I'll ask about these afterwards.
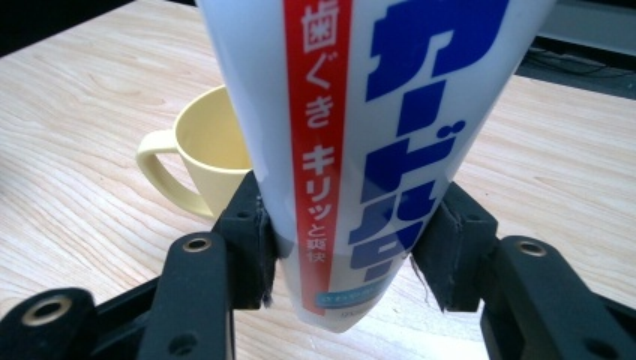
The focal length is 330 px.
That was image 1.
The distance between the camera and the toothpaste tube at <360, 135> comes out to 5.1 centimeters.
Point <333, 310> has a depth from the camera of 9.8 centimeters.
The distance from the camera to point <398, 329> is 20.4 centimeters.
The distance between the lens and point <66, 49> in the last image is 47.6 centimeters.
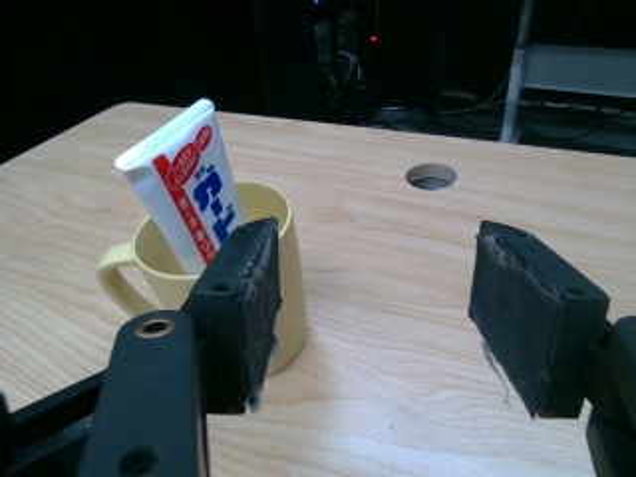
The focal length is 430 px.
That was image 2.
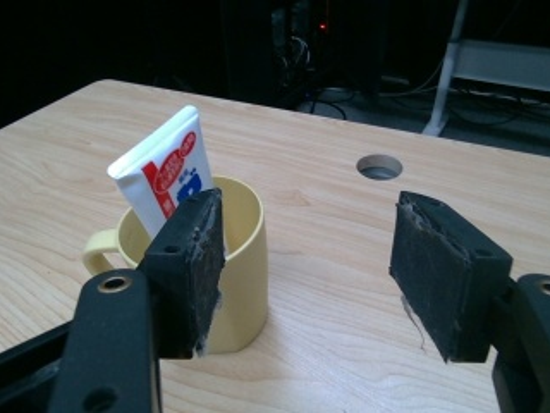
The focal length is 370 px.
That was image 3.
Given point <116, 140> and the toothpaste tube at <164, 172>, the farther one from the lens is point <116, 140>.
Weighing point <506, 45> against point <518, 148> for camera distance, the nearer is point <506, 45>.
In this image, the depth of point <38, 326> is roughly 29.5 centimeters.
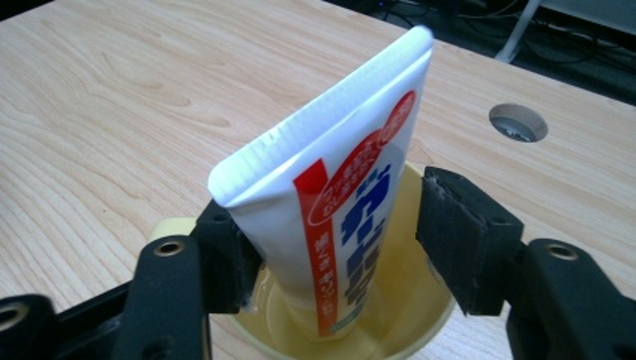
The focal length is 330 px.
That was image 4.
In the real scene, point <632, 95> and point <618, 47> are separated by 29.6 centimeters, point to point.
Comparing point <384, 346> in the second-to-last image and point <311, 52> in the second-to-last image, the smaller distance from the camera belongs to point <384, 346> in the second-to-last image.
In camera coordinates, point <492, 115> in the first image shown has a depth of 34.6 centimeters.
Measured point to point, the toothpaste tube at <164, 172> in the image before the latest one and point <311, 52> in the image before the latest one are 190.0 centimeters apart.
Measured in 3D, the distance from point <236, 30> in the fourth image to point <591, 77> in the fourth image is 174.8 centimeters.
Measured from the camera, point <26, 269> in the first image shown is 23.9 centimeters away.
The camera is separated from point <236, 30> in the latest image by 38.1 centimeters.
